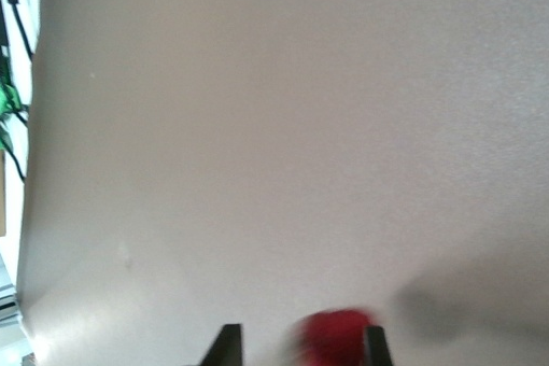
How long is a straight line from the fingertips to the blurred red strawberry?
~1.3 cm
